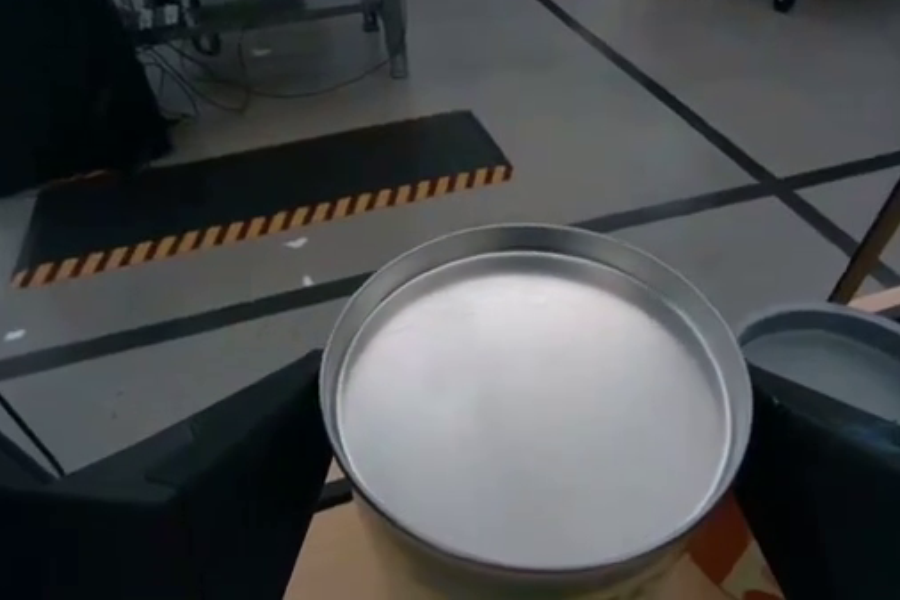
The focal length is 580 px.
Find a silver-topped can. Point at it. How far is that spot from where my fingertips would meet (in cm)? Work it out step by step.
Where the fingertips would meet: at (534, 386), depth: about 11.0 cm
Silver-topped can: at (534, 387), depth: about 9.5 cm
Ahead = object depth - fingertip depth = 9.5 - 11.0 = -1.5 cm
Right of the fingertips: about -0.1 cm
Down from the fingertips: about -0.2 cm
Distance = sqrt(ahead^2 + right^2 + down^2) = sqrt((-1.5)^2 + (-0.1)^2 + (-0.2)^2) = 1.5 cm
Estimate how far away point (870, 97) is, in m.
2.223
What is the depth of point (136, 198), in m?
1.757
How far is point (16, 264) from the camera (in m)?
1.552
